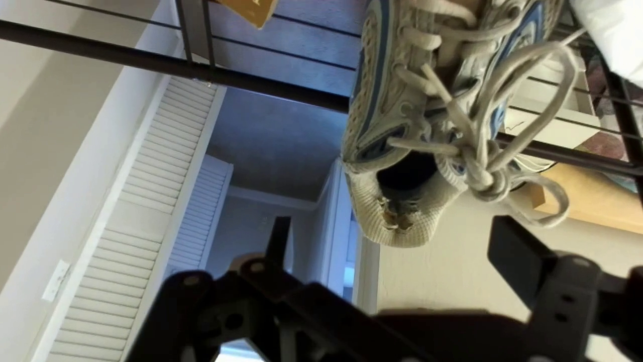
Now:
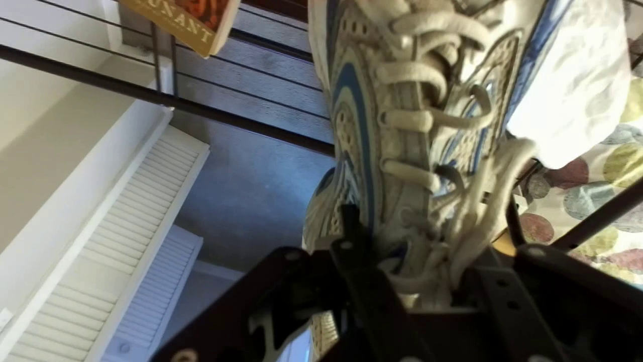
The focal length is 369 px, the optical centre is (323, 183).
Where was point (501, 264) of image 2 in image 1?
on the gripper
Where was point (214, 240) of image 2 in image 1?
[244, 166]
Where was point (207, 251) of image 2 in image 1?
[238, 175]
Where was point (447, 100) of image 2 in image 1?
moved
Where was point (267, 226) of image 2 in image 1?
[296, 149]
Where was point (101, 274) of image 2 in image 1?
[143, 215]
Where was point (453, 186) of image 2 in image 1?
moved
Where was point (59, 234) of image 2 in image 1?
[96, 183]
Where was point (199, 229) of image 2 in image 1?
[229, 156]
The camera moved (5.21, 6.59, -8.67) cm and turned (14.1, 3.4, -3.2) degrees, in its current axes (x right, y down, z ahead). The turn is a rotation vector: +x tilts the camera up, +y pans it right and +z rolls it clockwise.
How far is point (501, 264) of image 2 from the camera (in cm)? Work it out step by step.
In image 1: it moves with the camera, so can't triangulate
Estimated depth ≈ 11.4 cm
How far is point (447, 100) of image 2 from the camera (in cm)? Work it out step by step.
In image 1: it moved, so can't triangulate
Estimated depth ≈ 11.0 cm
